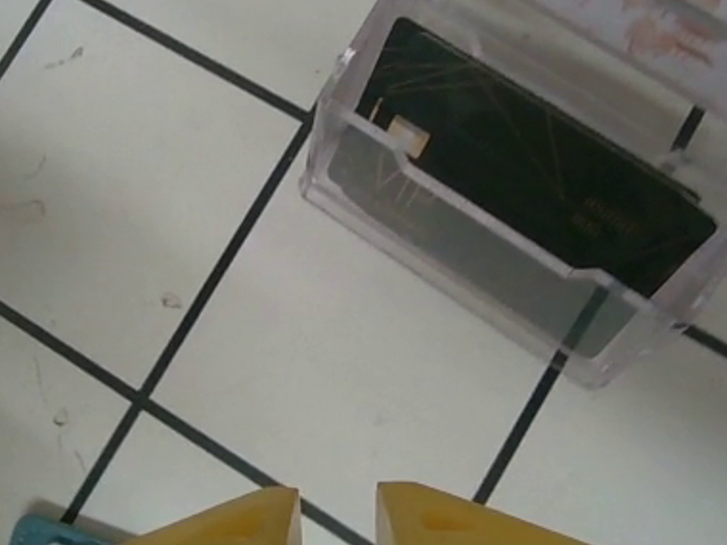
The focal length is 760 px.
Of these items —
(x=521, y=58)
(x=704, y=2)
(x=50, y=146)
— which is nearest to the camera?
(x=704, y=2)

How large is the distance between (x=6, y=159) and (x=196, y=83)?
66mm

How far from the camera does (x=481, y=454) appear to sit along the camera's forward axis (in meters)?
0.219

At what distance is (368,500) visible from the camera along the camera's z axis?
21.9 centimetres

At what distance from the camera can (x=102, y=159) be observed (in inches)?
9.24

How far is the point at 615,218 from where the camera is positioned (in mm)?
188

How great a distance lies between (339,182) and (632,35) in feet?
0.289

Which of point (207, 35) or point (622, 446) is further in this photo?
point (207, 35)

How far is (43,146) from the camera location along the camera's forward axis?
0.236 meters

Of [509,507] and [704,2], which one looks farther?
[509,507]

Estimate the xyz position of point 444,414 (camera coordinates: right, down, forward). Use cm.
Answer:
(2.3, 4.1, 22.1)

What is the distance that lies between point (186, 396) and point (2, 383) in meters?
0.058

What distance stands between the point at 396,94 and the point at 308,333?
0.075 m

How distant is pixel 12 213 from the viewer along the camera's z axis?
234mm

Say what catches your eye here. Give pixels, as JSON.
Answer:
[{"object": "clear tray", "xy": [475, 268]}]

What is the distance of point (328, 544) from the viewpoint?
218mm

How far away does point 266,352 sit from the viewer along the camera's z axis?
0.739ft

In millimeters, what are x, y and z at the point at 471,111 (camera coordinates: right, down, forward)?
(27, -40, 190)
